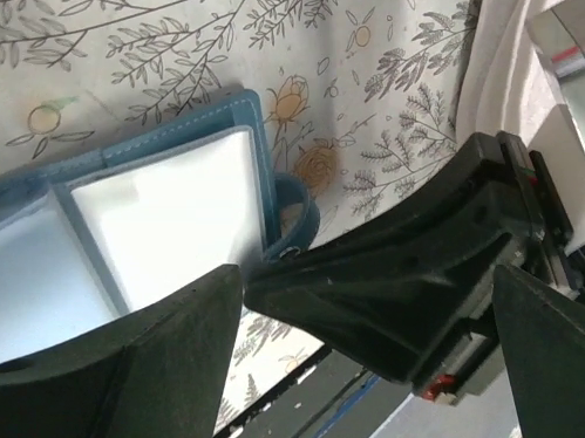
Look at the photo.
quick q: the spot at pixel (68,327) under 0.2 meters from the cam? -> yes
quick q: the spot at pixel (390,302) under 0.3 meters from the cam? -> yes
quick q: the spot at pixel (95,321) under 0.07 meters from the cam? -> no
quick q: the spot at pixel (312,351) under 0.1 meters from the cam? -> no
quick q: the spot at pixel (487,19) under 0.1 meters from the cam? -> no
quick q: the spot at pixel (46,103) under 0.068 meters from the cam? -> no
